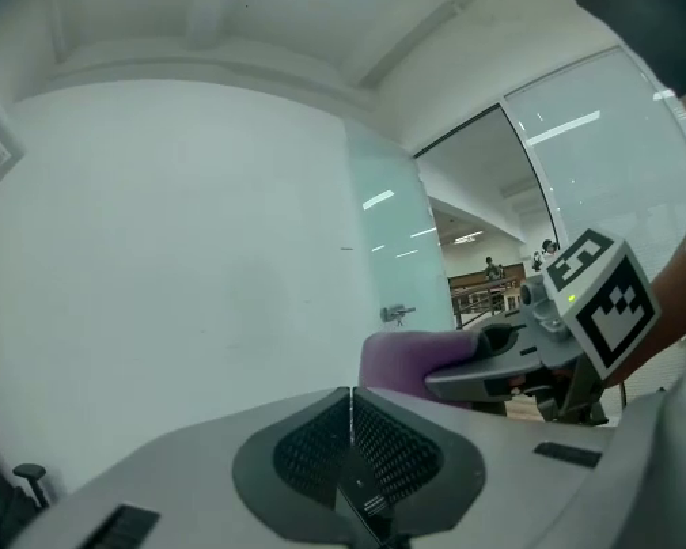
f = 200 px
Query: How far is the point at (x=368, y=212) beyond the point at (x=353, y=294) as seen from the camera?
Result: It's 18 centimeters deeper.
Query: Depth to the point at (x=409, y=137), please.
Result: The camera is 178 centimeters from the point at (x=409, y=137).
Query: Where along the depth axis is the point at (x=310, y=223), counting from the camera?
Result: Estimated at 108 centimeters.
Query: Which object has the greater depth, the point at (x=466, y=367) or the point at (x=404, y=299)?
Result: That's the point at (x=404, y=299).
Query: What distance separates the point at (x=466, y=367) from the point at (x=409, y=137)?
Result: Roughly 225 centimeters.
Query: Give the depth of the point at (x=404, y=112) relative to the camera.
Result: 184 centimeters from the camera.
